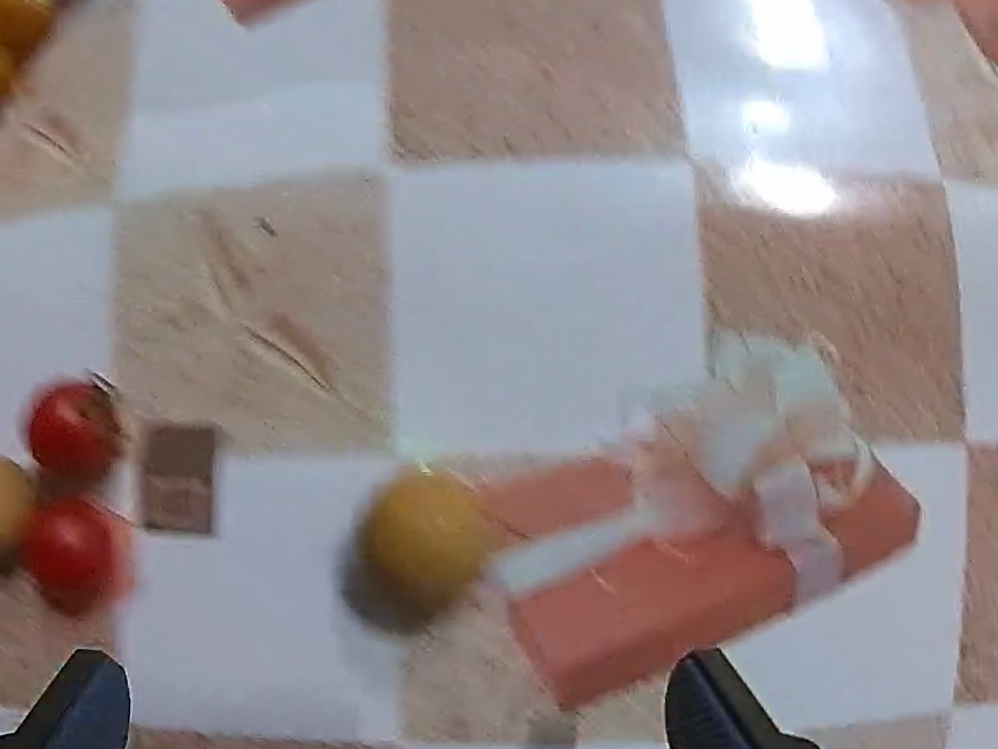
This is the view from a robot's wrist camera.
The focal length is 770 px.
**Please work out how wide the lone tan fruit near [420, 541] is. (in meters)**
around 0.025 m

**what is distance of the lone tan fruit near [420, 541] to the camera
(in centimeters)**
around 14.1 cm

